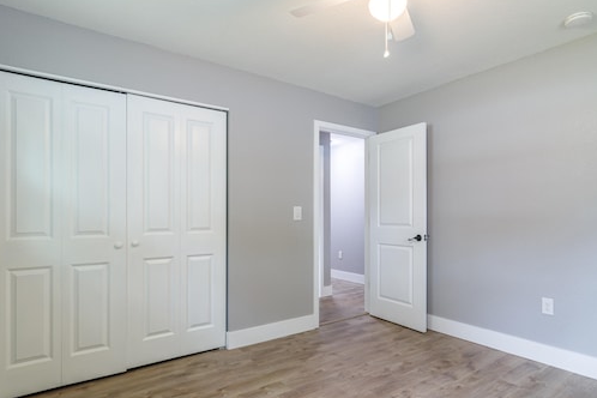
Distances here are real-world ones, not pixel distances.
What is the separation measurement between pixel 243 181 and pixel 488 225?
87.1 inches

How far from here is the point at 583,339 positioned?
2.24 metres

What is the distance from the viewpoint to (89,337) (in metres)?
2.43

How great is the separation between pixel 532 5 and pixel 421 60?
88cm

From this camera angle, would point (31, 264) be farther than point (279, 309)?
No

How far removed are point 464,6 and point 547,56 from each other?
1.03 metres

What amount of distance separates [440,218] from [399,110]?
4.28 feet

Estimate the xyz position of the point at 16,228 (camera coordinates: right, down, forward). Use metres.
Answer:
(-1.75, 0.19, 2.26)

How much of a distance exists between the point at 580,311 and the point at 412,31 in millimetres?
2276

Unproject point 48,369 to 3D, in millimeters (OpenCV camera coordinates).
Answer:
(-1618, 1120, 2294)

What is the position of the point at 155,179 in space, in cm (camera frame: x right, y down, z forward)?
(-109, -15, 271)

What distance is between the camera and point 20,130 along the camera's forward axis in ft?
7.55

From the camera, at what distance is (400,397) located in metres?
2.05

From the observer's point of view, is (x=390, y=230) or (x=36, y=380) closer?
(x=36, y=380)

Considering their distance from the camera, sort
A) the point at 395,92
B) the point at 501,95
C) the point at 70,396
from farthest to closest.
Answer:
1. the point at 395,92
2. the point at 501,95
3. the point at 70,396

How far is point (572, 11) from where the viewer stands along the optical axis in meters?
2.05

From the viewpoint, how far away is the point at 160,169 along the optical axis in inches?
108

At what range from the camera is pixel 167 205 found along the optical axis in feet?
9.05

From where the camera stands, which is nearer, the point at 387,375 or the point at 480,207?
the point at 387,375

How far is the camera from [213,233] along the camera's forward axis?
9.67 ft

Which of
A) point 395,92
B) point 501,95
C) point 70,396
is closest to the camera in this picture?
point 70,396

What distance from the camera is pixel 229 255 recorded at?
9.80 feet

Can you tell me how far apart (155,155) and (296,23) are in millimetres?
1433
